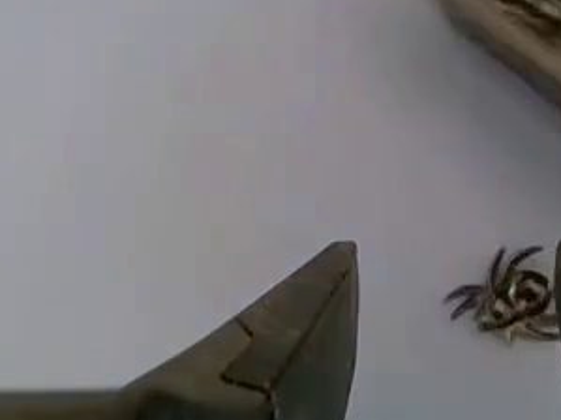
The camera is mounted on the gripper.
By how much does the camera's distance to the spot at pixel (23, 269) exceed its distance to the spot at pixel (421, 276)? Answer in a sentence.

From the camera, the spot at pixel (23, 269) is more distant than the spot at pixel (421, 276) by 28 mm.

By how much does the camera's distance to the spot at pixel (436, 216) exceed its distance to the spot at pixel (284, 323)? Answer in a sentence.

From the camera, the spot at pixel (436, 216) is more distant than the spot at pixel (284, 323) by 96 mm.

Estimate the camera's range to the spot at pixel (207, 10). Answer in a sentence.

From the lens, the spot at pixel (207, 10) is about 194 mm away.

camera to the spot at pixel (166, 107) distance pls
Answer in a sentence.

The spot at pixel (166, 107) sits 194 mm from the camera.

